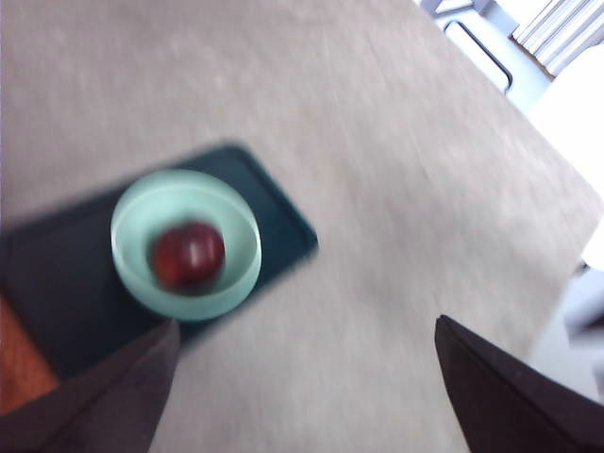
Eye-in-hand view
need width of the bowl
121 mm.
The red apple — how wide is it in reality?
62 mm.
